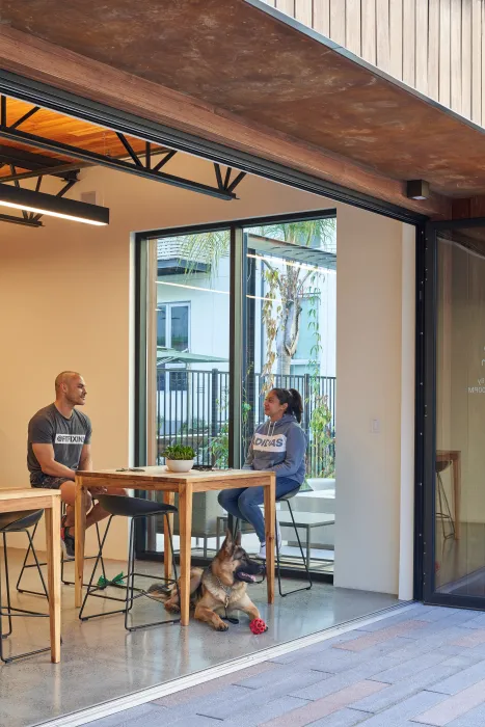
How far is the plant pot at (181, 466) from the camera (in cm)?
660.9
